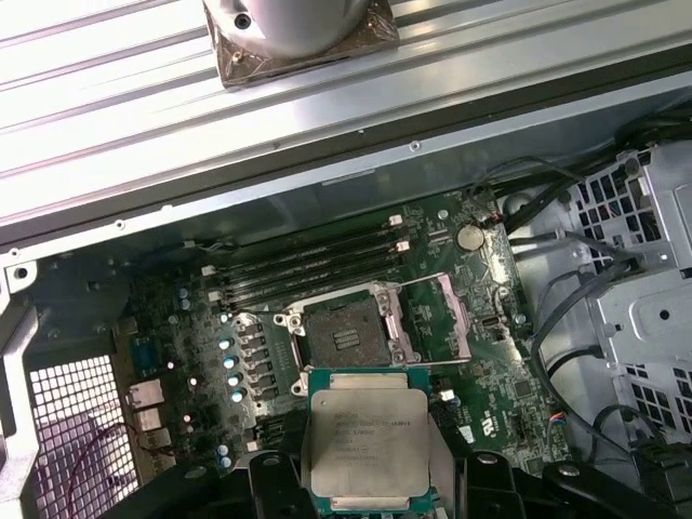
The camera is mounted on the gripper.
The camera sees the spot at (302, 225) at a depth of 334 millimetres.
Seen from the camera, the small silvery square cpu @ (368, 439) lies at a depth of 155 millimetres.
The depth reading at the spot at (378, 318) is 331 millimetres.
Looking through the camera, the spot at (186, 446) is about 322 millimetres away.
